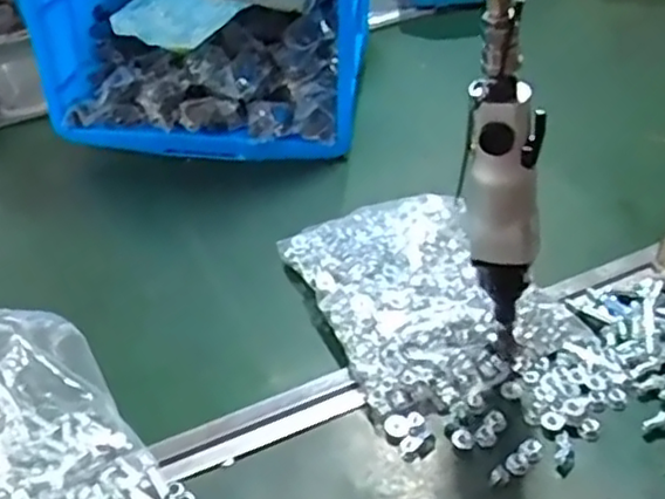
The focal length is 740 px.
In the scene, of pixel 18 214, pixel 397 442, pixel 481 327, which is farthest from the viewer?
pixel 18 214

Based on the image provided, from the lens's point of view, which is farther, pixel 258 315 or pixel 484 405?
pixel 258 315

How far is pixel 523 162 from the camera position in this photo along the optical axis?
503 millimetres

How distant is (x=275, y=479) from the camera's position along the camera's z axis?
56.5cm

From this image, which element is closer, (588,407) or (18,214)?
(588,407)

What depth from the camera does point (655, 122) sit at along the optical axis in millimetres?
1017

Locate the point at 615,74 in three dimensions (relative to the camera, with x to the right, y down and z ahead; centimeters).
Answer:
(39.8, -24.7, 106.3)

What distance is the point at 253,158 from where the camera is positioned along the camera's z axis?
2.969ft

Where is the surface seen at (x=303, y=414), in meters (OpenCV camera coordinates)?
(-0.024, 0.135, 0.608)

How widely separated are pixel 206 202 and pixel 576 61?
623 mm

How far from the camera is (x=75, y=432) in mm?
571

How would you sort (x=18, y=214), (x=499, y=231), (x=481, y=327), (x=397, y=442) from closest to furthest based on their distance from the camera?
1. (x=499, y=231)
2. (x=397, y=442)
3. (x=481, y=327)
4. (x=18, y=214)

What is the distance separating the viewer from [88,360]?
1.979ft

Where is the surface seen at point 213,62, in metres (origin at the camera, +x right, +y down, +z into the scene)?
(-0.147, -0.231, 0.909)

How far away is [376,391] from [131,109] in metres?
0.511

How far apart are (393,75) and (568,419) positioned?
75.9 centimetres

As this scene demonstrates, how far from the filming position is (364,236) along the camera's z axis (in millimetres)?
734

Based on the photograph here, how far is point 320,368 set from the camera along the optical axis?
0.650 metres

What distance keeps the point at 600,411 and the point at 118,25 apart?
680 millimetres

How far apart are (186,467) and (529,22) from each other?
96.9 cm

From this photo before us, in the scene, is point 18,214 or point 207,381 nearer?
point 207,381

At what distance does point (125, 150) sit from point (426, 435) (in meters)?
0.552

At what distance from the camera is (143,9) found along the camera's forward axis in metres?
0.908
